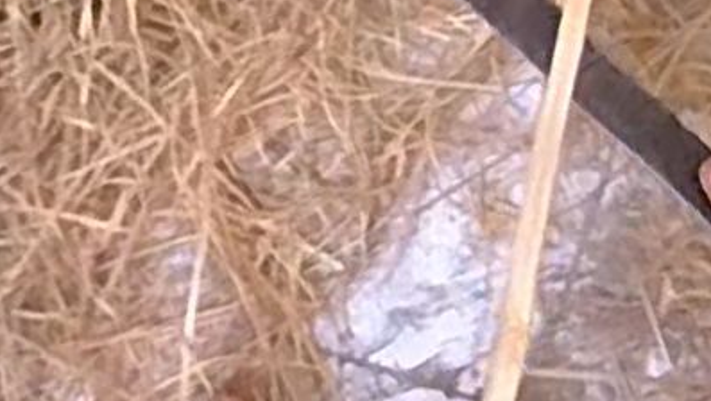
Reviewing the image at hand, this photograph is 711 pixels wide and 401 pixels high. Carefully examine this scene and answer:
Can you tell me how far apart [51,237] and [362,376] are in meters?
0.225

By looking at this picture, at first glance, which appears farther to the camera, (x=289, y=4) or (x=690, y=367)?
(x=289, y=4)

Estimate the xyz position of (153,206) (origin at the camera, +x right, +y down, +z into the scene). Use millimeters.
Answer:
(-132, 3, 811)

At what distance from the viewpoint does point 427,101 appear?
2.582 feet

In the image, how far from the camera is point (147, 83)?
829 millimetres

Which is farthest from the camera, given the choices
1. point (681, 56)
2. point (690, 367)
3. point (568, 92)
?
point (681, 56)

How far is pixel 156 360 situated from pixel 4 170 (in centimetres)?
17.5

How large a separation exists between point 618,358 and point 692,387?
1.89 inches

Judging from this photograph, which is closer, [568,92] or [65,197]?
[568,92]

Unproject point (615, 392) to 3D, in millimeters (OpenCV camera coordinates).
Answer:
(159, 119, 709)

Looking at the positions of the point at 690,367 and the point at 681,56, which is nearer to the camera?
the point at 690,367

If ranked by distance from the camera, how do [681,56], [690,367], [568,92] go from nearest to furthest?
[568,92] → [690,367] → [681,56]

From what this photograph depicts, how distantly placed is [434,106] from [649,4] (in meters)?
0.170

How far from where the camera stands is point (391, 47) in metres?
0.829

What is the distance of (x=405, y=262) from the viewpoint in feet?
2.535

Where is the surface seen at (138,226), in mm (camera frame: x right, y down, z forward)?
(-141, 16, 808)

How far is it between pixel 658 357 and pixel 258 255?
10.29 inches

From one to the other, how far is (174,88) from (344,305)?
0.191m

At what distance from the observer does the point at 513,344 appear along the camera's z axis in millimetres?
482

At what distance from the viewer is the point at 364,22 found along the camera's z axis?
824 millimetres

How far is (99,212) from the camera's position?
824mm

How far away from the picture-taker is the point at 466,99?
807 millimetres

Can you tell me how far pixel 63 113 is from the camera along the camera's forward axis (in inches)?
32.63
